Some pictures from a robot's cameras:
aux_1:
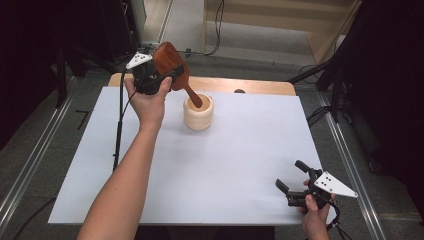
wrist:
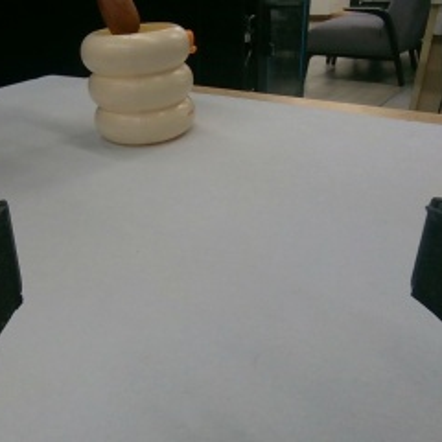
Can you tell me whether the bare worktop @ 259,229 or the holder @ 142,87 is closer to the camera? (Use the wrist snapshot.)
bare worktop
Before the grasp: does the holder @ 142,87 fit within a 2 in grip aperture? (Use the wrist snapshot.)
no
